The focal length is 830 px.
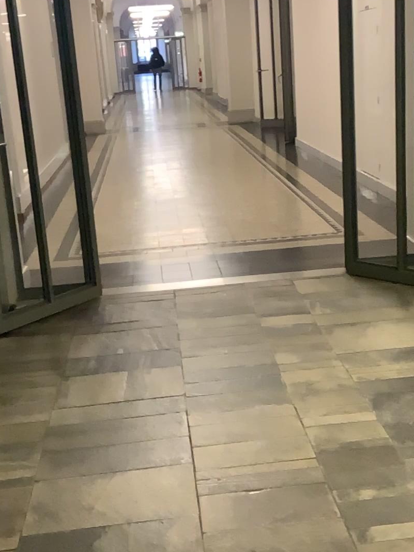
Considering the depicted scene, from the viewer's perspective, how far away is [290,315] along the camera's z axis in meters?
4.58

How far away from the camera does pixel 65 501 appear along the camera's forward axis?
2866mm

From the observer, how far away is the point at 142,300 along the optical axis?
4999 mm

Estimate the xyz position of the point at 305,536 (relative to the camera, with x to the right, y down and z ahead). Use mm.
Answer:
(304, 801, 2563)

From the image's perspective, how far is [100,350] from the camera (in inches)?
168

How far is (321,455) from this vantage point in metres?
3.04

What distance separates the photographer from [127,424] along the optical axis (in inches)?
134

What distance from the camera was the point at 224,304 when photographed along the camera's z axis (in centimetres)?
482

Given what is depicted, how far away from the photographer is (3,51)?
4.49 meters

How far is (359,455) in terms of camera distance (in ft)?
9.91
